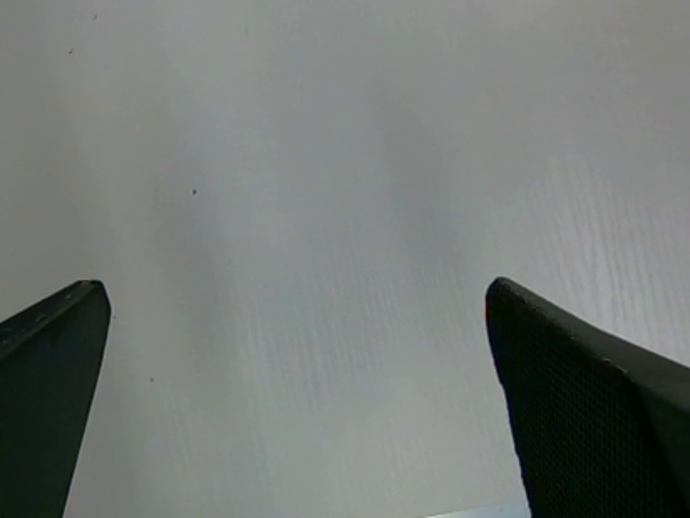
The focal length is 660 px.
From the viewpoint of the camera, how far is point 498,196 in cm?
35.0

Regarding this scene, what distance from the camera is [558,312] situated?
123 millimetres

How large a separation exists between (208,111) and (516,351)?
0.261 meters

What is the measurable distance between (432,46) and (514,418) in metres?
0.258

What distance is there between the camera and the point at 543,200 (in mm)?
350

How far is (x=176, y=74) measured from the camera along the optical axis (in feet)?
1.142

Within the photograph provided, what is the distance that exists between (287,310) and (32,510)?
24.1cm

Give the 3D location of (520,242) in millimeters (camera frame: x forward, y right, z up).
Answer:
(350, 90, 9)

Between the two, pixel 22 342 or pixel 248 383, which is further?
pixel 248 383

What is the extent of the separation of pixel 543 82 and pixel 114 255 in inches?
9.76

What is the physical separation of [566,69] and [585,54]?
1.3 centimetres

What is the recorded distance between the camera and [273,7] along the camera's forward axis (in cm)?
34.8

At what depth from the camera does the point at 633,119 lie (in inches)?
13.77

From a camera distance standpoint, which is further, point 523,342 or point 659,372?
point 523,342

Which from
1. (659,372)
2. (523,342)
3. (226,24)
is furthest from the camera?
(226,24)

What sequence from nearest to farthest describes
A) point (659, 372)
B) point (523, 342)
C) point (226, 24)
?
point (659, 372) < point (523, 342) < point (226, 24)

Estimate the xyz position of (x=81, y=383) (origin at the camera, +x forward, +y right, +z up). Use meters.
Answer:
(0.133, -0.055, -0.026)

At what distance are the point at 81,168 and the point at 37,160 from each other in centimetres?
2.6

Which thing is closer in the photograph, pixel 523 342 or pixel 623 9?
pixel 523 342

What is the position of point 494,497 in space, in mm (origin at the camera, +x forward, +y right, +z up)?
(352, 76, -121)

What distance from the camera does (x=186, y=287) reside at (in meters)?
0.350

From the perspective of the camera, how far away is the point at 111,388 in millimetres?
350

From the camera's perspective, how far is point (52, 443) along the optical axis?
11.9 cm
